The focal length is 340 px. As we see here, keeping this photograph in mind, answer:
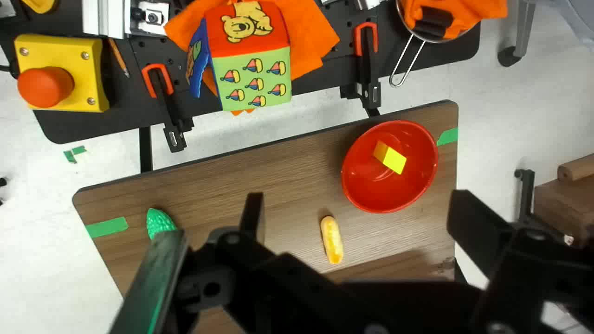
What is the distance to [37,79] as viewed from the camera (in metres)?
0.35

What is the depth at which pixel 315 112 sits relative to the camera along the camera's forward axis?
128.8 cm

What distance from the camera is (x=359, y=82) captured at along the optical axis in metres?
0.48

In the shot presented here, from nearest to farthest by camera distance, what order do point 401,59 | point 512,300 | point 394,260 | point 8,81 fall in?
1. point 512,300
2. point 401,59
3. point 394,260
4. point 8,81

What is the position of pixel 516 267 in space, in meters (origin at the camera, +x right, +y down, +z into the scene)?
(0.059, 0.027, 0.093)

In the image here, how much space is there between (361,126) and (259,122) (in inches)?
29.43

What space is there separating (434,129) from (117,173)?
1.07m

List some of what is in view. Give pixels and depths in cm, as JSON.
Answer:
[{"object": "yellow cube", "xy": [390, 158], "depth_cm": 55.8}, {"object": "red bowl", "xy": [387, 192], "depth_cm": 60.6}]

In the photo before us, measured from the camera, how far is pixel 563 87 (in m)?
1.43

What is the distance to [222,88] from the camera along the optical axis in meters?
0.36

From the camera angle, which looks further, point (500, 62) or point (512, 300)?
point (500, 62)

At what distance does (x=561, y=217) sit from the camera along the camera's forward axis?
147.3 centimetres

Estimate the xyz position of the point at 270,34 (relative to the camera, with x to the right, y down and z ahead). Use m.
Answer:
(-0.029, -0.139, 0.352)

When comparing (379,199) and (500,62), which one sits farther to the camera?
(500,62)

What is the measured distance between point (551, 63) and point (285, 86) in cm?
148.9

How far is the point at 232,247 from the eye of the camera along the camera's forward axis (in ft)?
0.36

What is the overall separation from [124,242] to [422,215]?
1.766ft

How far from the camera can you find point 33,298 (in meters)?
1.32
